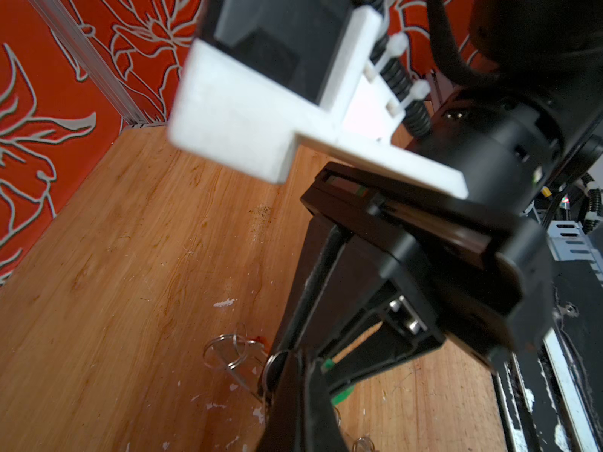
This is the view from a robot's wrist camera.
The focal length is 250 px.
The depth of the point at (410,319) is 4 in.
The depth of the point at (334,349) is 4 in.
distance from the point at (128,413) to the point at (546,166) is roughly 16 in
